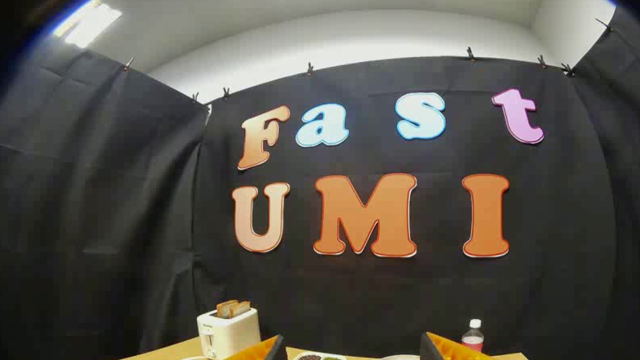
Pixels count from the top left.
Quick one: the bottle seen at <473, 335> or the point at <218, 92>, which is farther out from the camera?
The point at <218, 92>
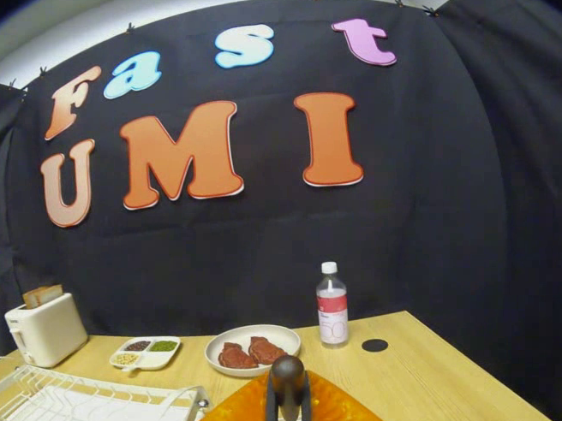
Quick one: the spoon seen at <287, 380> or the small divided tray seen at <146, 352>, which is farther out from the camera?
The small divided tray
